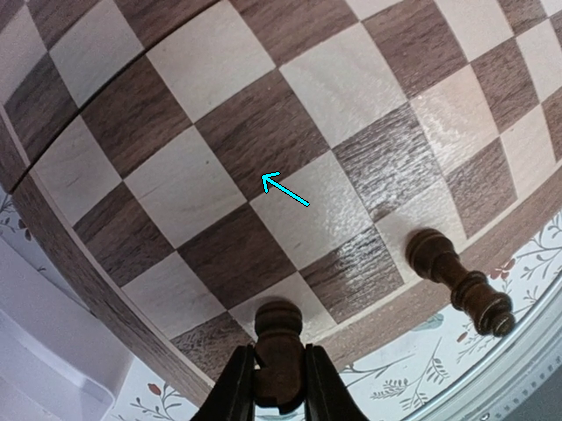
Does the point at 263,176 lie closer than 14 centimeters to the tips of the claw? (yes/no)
yes
